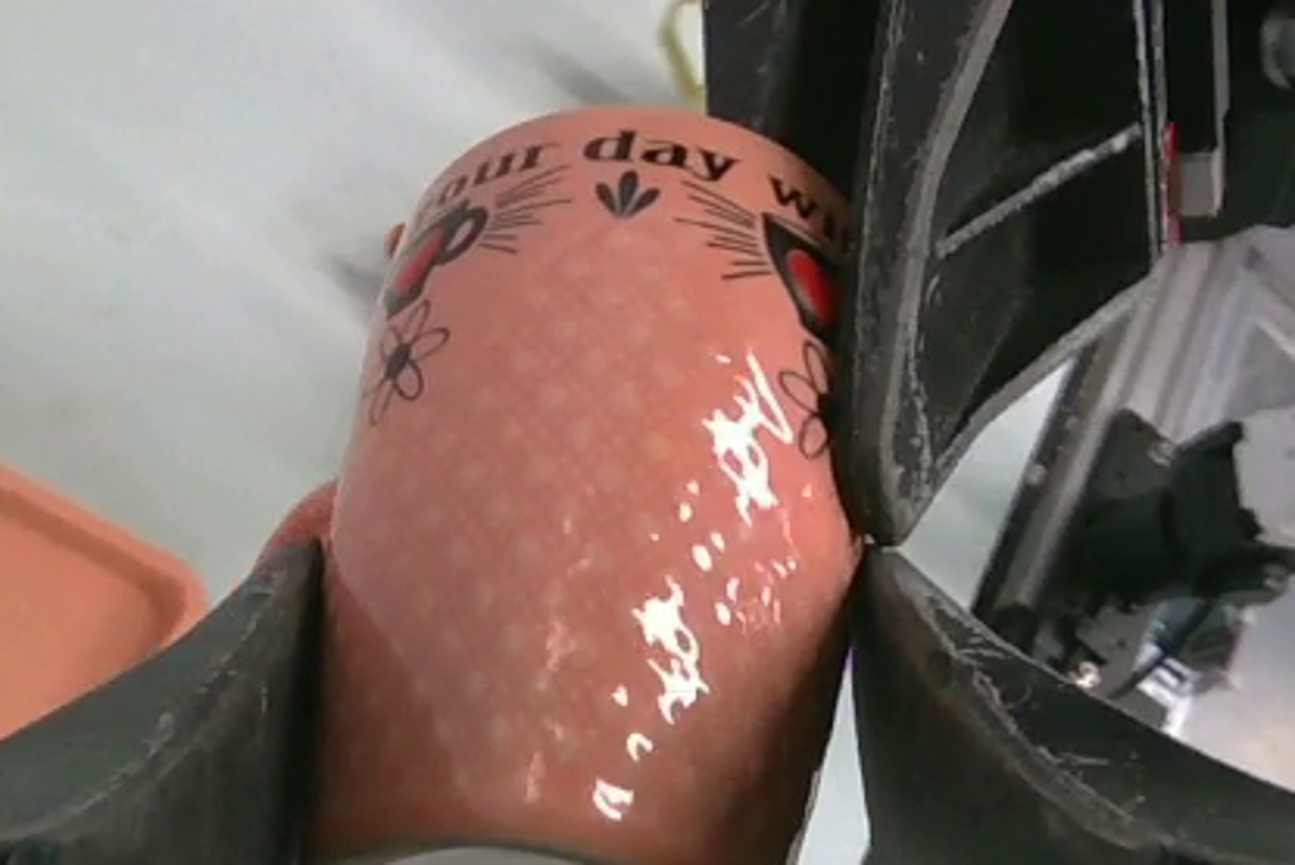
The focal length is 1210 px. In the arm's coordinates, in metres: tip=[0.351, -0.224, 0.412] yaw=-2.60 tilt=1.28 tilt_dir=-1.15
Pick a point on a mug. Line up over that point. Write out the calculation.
Mug: at (591, 548)
Where the gripper would land: (595, 569)
Gap right in the picture ≈ -0.014 m
Gap up in the picture ≈ -0.008 m
Picture right, in the arm's axes = (cos(yaw), sin(yaw)) = (cos(-2.60), sin(-2.60)) = (-0.857, -0.516)
Picture up, in the arm's axes = (-sin(yaw), cos(yaw)) = (0.516, -0.857)
Move = gap right * picture right + gap up * picture up = -0.014 * (-0.857, -0.516) + (-0.008) * (0.516, -0.857) = (0.008, 0.014) m
Goal = tip + move = (0.351, -0.224) + (0.008, 0.014) = (0.359, -0.210) m
Length of the move = sqrt(0.008^2 + 0.014^2) = 0.016 m
Lined up before moving (within 0.02 m)? 0.016 < 0.02, so yes
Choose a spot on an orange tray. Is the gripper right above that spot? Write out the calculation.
Orange tray: at (1, 601)
Where the gripper would land: (595, 569)
Gap right in the picture ≈ -0.097 m
Gap up in the picture ≈ 0.070 m (measured in the arm's xy plane; from this camera angle, the point appears below the landing spot)
Picture right, in the arm's axes = (cos(yaw), sin(yaw)) = (cos(-2.60), sin(-2.60)) = (-0.857, -0.516)
Picture up, in the arm's axes = (-sin(yaw), cos(yaw)) = (0.516, -0.857)
Move = gap right * picture right + gap up * picture up = -0.097 * (-0.857, -0.516) + 0.070 * (0.516, -0.857) = (0.119, -0.010) m
Goal = tip + move = (0.351, -0.224) + (0.119, -0.010) = (0.470, -0.234) m
Length of the move = sqrt(0.119^2 + (-0.010)^2) = 0.119 m
Lined up (within 0.02 m)? 0.119 >= 0.02, so no
